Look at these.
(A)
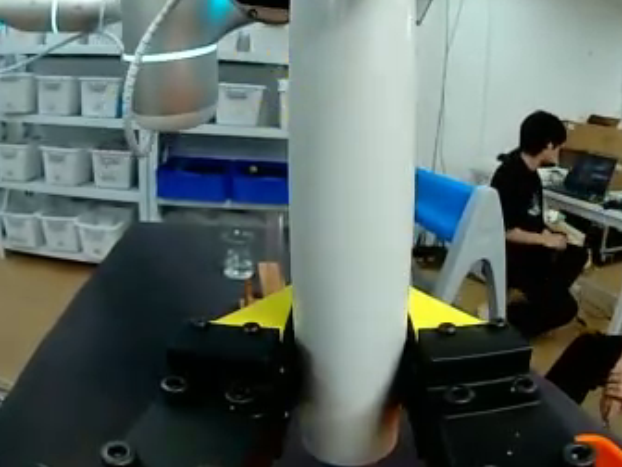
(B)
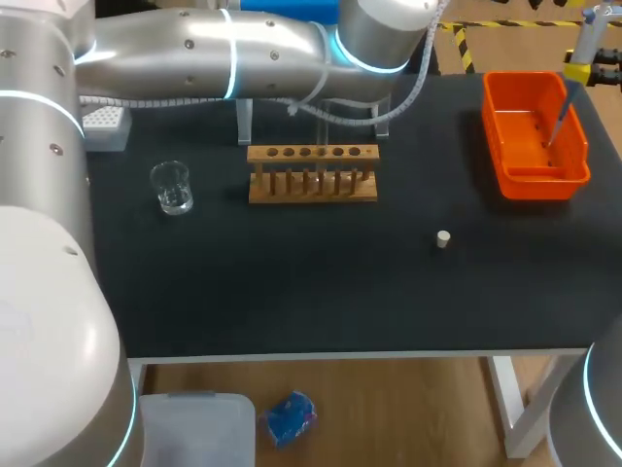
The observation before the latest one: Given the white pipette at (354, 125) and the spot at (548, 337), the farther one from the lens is the spot at (548, 337).
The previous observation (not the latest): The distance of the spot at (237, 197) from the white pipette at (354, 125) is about 2.16 m.
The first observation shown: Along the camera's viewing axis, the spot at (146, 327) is 0.57 m out.
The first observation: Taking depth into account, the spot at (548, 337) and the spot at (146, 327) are 2.04 m apart.
